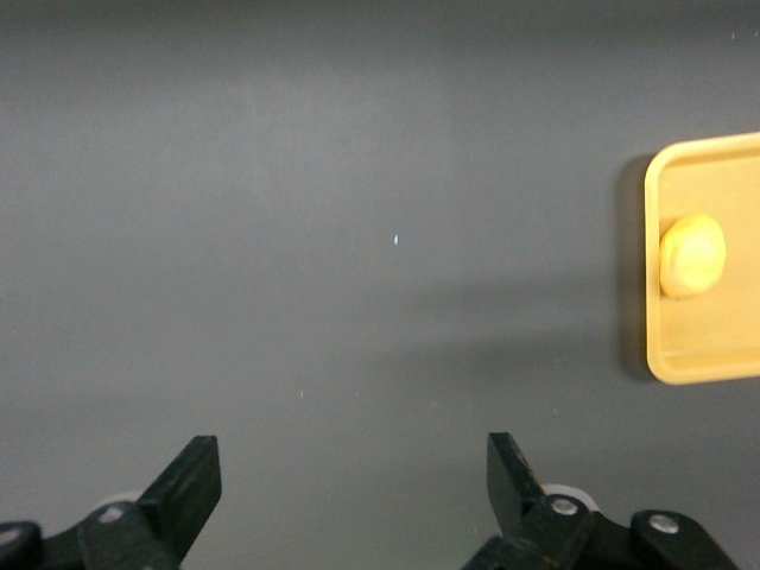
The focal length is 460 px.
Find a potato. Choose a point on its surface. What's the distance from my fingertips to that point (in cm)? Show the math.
Where the fingertips would meet: at (354, 464), depth ~ 16.4 cm
Potato: at (692, 254), depth ~ 46.7 cm
Ahead = object depth - fingertip depth = 46.7 - 16.4 = 30.3 cm
Right of the fingertips ~ 32.7 cm
Down from the fingertips ~ -9.9 cm
Total distance = sqrt(ahead**2 + right**2 + down**2) = sqrt(30.3**2 + 32.7**2 + (-9.9)**2) = 45.7 cm
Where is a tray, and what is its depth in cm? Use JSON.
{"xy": [713, 352], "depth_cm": 53.7}
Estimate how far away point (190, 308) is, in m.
0.542
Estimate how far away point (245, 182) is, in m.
0.512
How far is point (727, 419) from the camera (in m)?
0.556
